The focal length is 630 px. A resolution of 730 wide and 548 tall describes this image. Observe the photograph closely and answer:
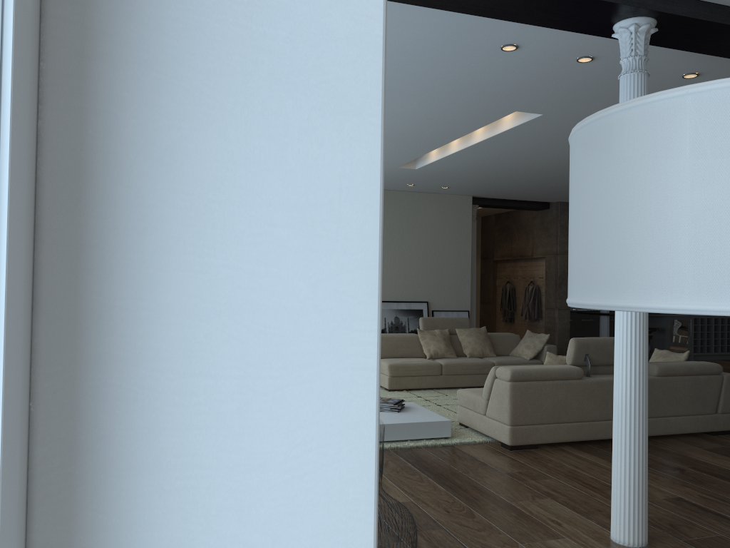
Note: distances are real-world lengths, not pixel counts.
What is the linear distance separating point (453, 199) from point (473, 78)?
616 cm

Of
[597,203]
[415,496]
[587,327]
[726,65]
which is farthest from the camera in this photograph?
[587,327]

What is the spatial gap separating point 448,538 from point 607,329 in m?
9.90

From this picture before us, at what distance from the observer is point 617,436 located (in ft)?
11.5

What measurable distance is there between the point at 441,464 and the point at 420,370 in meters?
3.38

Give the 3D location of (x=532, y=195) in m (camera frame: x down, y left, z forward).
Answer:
(-1.35, -2.90, 10.97)

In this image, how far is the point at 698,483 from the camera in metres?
4.60

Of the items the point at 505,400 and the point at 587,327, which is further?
the point at 587,327

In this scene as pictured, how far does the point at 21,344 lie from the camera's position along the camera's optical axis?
51cm

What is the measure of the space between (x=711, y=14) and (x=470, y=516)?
3.20 m

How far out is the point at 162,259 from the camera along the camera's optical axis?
59 cm

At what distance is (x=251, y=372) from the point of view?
616mm

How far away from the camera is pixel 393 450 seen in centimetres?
536

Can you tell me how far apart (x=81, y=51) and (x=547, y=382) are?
213 inches

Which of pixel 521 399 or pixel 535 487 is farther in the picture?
pixel 521 399

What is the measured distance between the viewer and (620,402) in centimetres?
350

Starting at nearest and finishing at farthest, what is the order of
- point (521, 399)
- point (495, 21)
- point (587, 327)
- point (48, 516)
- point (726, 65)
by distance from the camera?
point (48, 516)
point (495, 21)
point (726, 65)
point (521, 399)
point (587, 327)

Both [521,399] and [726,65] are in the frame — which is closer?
[726,65]

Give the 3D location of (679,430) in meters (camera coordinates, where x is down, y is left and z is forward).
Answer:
(1.47, -2.96, 5.95)

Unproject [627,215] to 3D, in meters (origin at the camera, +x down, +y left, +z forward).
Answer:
(-0.10, -0.46, 1.10)

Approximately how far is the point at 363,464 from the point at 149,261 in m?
0.29

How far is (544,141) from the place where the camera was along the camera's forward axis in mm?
6900

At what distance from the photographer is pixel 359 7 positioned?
65 cm
